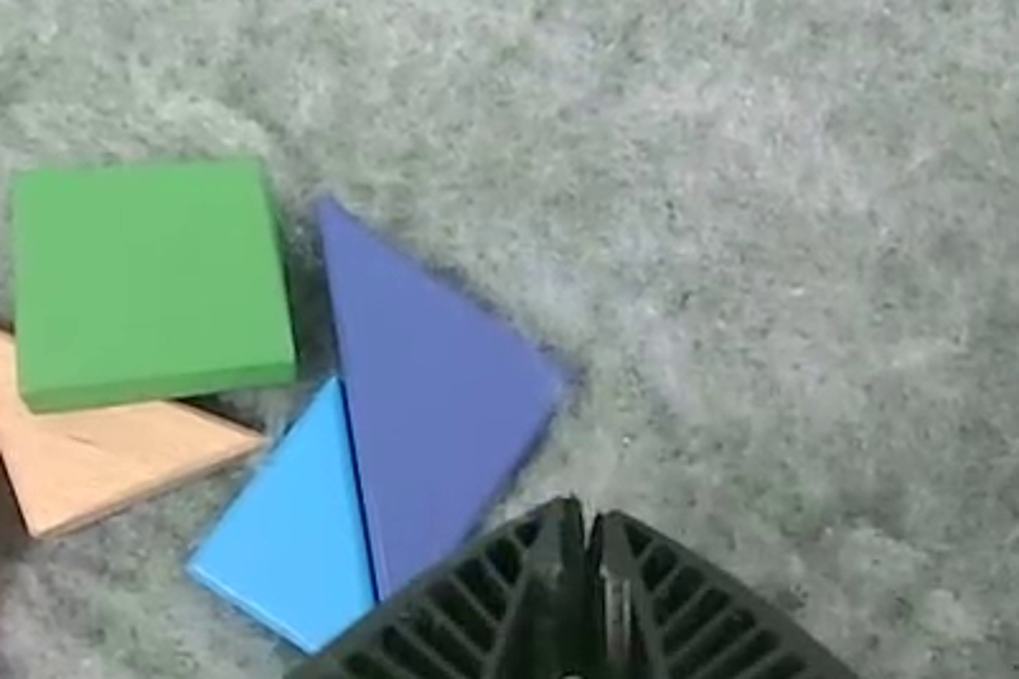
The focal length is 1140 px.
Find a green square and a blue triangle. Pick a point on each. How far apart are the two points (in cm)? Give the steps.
Green square: pixel (153, 278), depth ≈ 16.2 cm
Blue triangle: pixel (293, 535), depth ≈ 16.2 cm
Difference across the image ≈ 4.1 cm
Depth difference = 16.2 − 16.2 = 0.0 cm
Straight-line distance = √(difference across the image² + depth difference²) = √(4.1² + 0.0²) = 4.1 cm
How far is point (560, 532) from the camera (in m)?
0.122
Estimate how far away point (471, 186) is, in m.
0.187
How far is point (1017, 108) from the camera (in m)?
0.210
